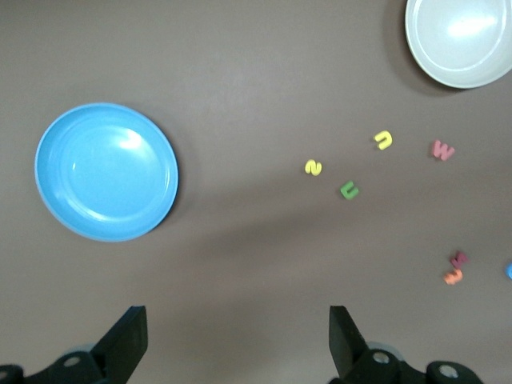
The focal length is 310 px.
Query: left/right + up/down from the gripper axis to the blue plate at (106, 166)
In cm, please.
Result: 21.6 cm left, then 8.0 cm up
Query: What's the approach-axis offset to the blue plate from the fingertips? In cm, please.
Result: approx. 30.0 cm
